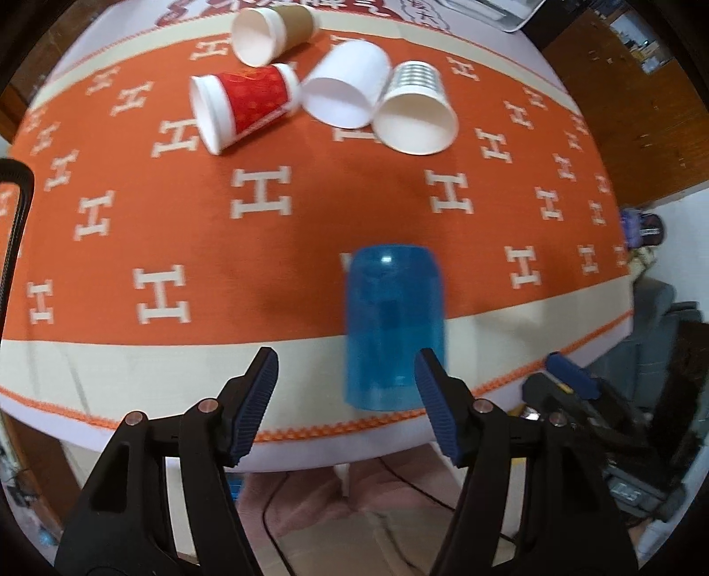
Question: Work out how far the point at (298, 482) is from the camera's viewpoint.
Answer: 0.319 m

Question: Work out how far the point at (509, 331) is from the camera's viewpoint.
Answer: 0.242 m

Question: Work out how far the point at (410, 212) is from the camera's viewpoint.
Answer: 0.233 m

